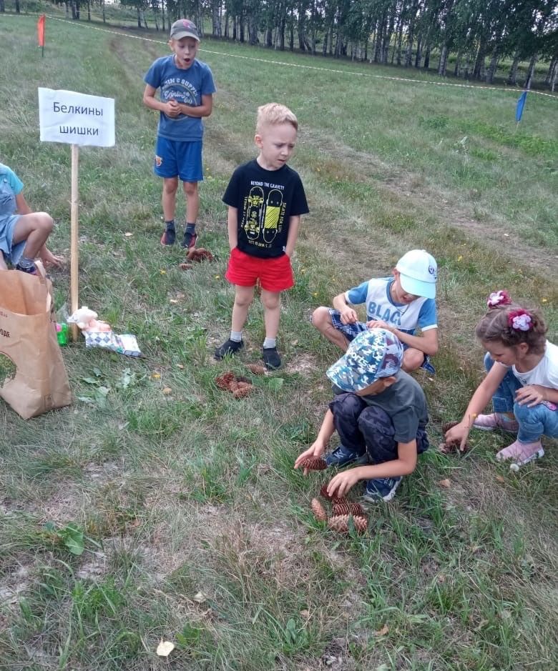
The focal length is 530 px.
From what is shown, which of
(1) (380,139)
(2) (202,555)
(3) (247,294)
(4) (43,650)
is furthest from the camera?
(1) (380,139)

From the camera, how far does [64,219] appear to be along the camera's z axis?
546 cm

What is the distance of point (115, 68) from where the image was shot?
17.8 metres

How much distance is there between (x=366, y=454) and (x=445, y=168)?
7986mm

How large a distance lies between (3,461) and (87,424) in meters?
0.44

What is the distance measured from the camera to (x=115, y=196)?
6156mm

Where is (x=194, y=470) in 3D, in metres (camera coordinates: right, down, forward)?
(-0.41, 0.66, 2.57)

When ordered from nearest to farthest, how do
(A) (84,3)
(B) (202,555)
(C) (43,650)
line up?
(C) (43,650), (B) (202,555), (A) (84,3)

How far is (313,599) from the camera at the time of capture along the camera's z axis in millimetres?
2027

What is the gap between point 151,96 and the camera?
4.79m

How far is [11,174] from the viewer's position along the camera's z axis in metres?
3.78

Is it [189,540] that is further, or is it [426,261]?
[426,261]

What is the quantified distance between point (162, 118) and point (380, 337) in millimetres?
3599

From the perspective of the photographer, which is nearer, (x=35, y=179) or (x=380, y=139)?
(x=35, y=179)

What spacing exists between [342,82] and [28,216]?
1971cm

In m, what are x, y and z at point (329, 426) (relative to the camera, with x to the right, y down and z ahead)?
(0.25, 0.45, 2.61)

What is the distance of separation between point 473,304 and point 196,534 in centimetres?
340

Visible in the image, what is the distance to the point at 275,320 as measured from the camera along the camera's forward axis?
359 cm

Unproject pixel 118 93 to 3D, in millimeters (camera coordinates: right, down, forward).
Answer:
(-3940, -5949, 12969)

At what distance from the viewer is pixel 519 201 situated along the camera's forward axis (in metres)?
7.98

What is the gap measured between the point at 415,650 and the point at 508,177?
872 cm

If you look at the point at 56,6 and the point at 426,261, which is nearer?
the point at 426,261

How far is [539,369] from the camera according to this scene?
8.95 ft
